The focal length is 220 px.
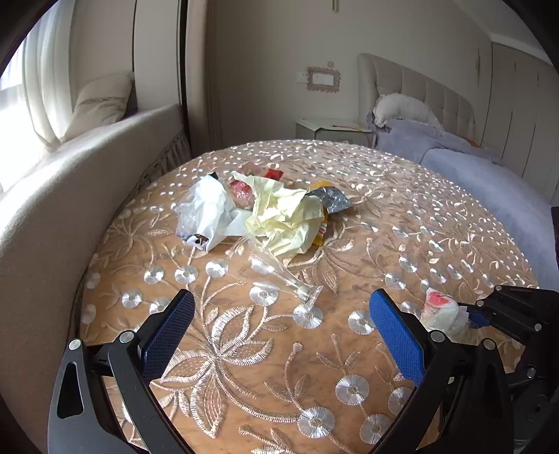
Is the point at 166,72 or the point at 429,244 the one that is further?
the point at 166,72

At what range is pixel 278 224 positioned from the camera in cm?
20.3

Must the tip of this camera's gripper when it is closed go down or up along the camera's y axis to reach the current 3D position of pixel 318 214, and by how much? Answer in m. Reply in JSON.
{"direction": "up", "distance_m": 0.054}

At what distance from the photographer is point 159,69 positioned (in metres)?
0.702

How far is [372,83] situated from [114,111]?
5.510 feet

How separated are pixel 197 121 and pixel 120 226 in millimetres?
824

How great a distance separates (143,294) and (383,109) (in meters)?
1.630

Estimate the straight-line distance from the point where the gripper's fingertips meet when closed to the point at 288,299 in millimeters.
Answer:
56

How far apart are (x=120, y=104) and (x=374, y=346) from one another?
4.027 feet

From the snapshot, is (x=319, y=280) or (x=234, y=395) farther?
(x=319, y=280)

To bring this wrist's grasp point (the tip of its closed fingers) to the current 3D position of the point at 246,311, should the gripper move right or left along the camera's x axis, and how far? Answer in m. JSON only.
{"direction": "left", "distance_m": 0.028}

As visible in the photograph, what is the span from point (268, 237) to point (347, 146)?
1.546ft

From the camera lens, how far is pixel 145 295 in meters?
0.173

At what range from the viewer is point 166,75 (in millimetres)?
736

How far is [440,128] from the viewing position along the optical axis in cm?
134.9

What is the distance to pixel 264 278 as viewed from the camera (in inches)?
7.81

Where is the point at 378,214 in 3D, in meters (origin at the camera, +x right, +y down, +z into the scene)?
(0.142, -0.028, 0.289)

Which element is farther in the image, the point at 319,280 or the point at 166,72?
the point at 166,72

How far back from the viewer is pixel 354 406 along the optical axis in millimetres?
107

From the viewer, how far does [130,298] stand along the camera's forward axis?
6.61 inches

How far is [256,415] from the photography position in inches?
4.10

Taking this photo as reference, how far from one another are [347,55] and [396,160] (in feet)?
4.430

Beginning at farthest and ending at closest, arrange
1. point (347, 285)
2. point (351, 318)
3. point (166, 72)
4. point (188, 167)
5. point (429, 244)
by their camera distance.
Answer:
point (166, 72) > point (188, 167) > point (429, 244) > point (347, 285) > point (351, 318)

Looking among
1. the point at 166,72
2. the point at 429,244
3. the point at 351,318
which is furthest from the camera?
the point at 166,72

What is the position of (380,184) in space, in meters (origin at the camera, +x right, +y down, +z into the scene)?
(0.187, -0.092, 0.368)

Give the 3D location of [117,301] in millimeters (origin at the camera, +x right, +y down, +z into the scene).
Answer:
(-164, 68, 163)

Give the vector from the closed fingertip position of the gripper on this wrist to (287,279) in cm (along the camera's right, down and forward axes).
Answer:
(0.7, 0.8, 6.9)
